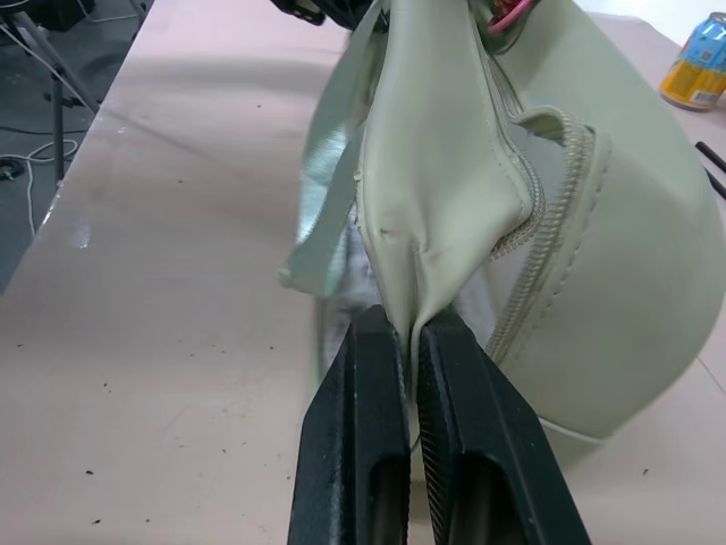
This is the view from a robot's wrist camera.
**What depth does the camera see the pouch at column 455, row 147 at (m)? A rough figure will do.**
0.10 metres.

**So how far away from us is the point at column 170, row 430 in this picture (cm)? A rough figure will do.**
19 centimetres.

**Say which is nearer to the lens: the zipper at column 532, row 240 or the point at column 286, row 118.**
The zipper at column 532, row 240.

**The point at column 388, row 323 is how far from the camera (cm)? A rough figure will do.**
8 centimetres.

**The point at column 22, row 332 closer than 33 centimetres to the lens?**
Yes.

